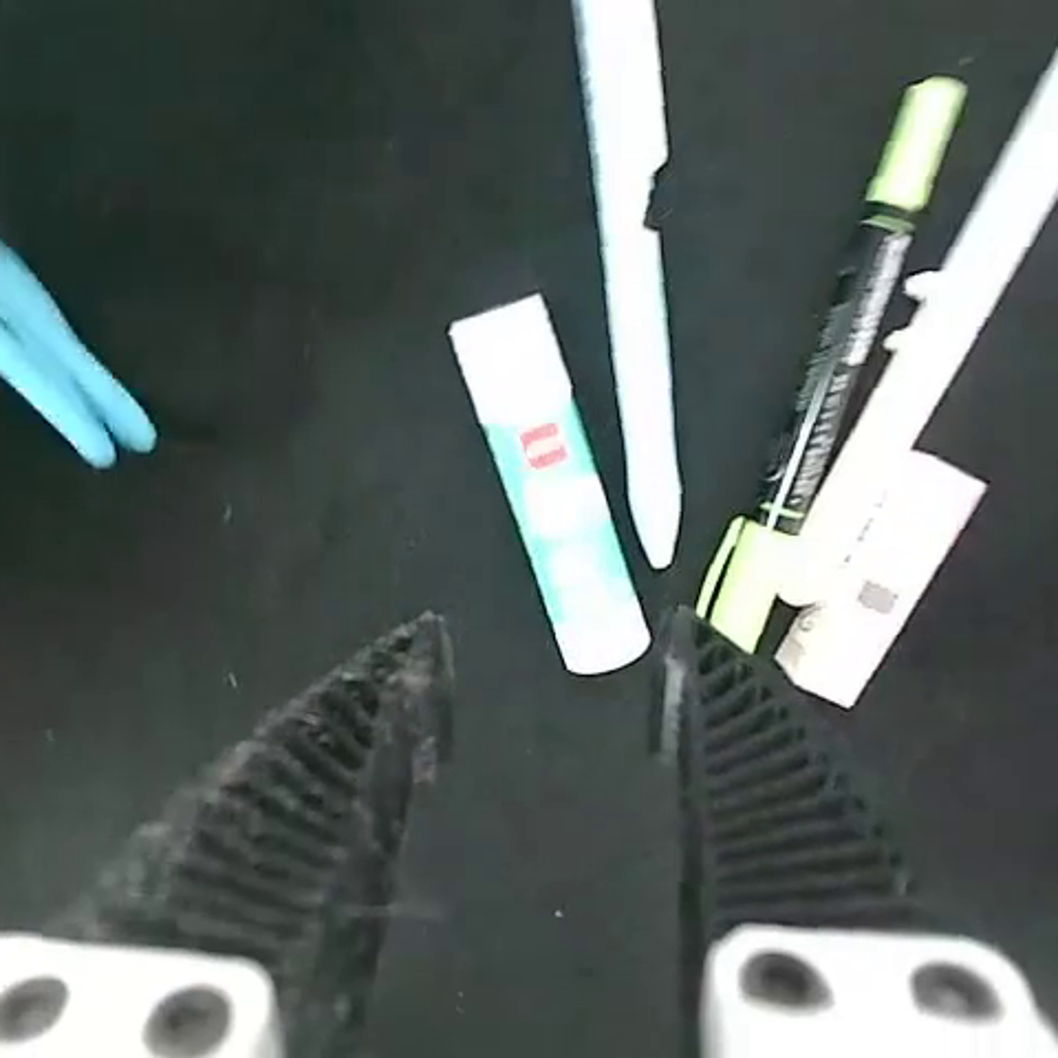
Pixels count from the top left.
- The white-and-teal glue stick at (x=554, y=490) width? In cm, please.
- 2.0 centimeters
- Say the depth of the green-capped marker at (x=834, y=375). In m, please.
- 0.230 meters
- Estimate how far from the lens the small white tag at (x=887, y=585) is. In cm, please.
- 24.4 centimeters
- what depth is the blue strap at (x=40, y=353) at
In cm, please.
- 19.4 centimeters
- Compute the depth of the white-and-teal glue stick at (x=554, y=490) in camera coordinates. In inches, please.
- 8.2 inches
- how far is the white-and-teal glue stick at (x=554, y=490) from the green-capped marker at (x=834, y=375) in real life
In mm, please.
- 74 millimeters
